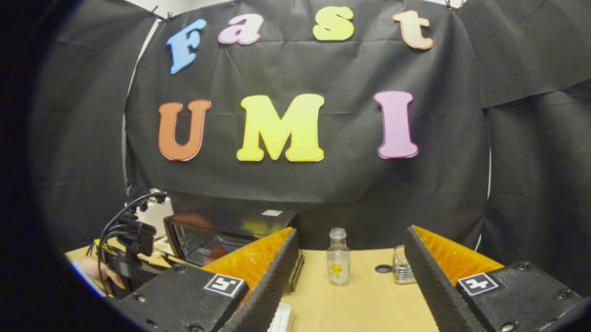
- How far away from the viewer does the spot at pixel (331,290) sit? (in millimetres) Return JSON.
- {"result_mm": 482}
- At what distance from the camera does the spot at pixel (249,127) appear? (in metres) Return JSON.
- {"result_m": 0.887}
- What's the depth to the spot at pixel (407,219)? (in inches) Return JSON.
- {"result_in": 30.3}
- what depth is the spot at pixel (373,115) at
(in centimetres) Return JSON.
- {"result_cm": 78.9}
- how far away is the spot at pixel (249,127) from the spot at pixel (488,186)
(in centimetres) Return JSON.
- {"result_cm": 109.0}
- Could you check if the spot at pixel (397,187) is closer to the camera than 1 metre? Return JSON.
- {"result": true}
